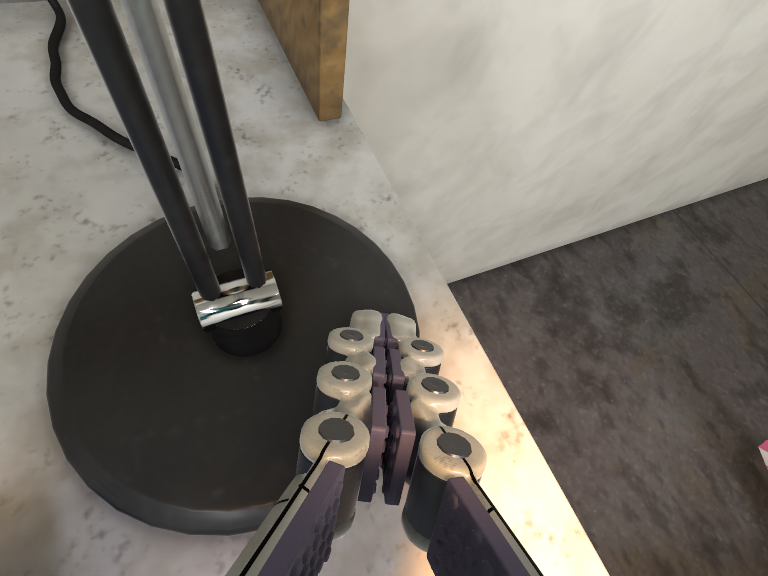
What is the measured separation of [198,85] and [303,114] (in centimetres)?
20.9

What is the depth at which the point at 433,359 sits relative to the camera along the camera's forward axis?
0.129 meters

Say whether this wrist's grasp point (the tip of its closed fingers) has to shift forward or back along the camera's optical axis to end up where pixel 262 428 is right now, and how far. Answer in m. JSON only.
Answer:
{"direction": "forward", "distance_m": 0.023}

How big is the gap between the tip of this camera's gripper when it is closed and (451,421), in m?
0.044

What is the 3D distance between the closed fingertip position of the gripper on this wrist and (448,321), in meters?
0.092

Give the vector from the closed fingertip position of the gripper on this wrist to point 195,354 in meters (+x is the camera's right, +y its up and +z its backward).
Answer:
(-0.082, -0.004, -0.032)

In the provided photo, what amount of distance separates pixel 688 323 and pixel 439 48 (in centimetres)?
126.2

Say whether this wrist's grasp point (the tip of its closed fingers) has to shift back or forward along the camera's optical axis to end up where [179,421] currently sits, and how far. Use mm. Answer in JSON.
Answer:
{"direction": "forward", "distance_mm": 19}

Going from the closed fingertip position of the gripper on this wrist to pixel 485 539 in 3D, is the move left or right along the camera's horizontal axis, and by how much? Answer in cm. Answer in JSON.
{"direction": "right", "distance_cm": 1.9}

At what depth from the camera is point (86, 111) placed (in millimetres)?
266

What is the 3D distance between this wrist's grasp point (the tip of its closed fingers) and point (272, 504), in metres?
0.074

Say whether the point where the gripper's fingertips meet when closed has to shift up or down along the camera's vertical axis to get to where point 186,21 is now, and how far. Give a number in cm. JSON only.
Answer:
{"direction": "up", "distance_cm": 8.5}

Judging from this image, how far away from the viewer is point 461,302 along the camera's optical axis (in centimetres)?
120.1

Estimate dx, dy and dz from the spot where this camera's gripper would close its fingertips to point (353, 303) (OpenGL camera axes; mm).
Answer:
(-14, 17, -58)

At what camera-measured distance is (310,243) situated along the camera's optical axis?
0.719ft

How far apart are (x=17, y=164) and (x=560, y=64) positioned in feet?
2.197

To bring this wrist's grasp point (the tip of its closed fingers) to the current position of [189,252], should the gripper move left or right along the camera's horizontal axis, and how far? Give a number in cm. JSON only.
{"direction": "left", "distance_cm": 6.4}

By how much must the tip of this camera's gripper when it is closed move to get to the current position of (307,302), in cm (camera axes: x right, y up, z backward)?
(-3.6, 1.8, -5.2)

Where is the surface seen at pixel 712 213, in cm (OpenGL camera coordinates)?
(126.7, 28.7, -156.5)

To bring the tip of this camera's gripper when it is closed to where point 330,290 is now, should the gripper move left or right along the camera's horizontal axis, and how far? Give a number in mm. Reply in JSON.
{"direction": "left", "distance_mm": 26}
